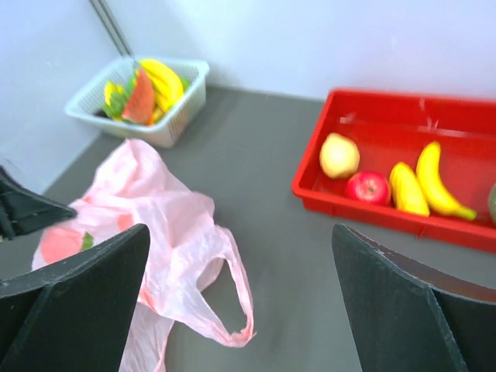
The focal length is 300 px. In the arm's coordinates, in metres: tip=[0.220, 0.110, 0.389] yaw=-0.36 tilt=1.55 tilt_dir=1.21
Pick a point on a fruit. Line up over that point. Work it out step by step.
Fruit: pixel (368, 186)
Going straight down, the gripper lands at: (296, 362)
Offset right in the picture ≈ 0.149 m
Offset up in the picture ≈ 0.240 m
Picture right, in the arm's axes = (cos(yaw), sin(yaw)) = (cos(-0.36), sin(-0.36)) = (0.936, -0.352)
Picture up, in the arm's axes = (-sin(yaw), cos(yaw)) = (0.352, 0.936)
Move = offset right × picture right + offset up × picture up = 0.149 × (0.936, -0.352) + 0.240 × (0.352, 0.936) = (0.224, 0.172) m
New position = tip + move = (0.220, 0.110) + (0.224, 0.172) = (0.444, 0.282) m
Length of the move = √(0.224² + 0.172²) = 0.282 m
Lined up before moving (within 0.02 m)? 0.282 ≥ 0.02, so no
